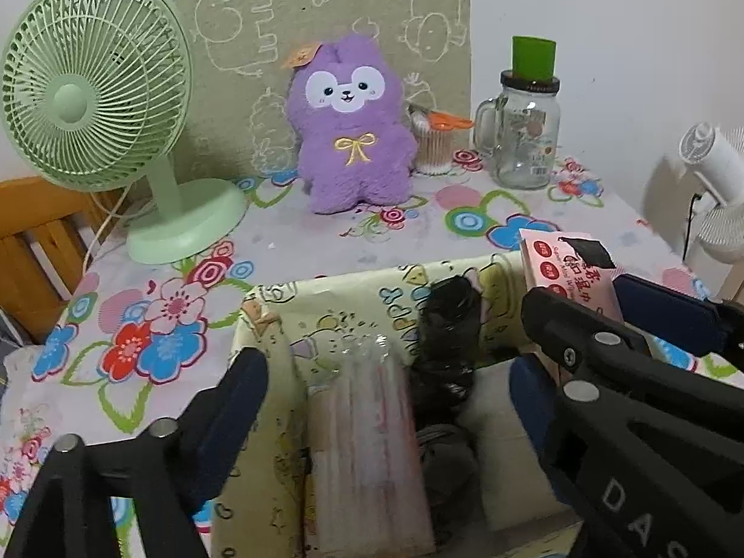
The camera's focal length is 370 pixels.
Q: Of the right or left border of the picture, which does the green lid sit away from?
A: left
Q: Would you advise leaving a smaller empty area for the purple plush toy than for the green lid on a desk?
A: no
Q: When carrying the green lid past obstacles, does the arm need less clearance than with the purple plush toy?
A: yes
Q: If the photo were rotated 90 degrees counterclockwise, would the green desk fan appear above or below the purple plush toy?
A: below
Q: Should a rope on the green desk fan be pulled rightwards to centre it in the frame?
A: yes
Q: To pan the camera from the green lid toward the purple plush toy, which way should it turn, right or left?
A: left
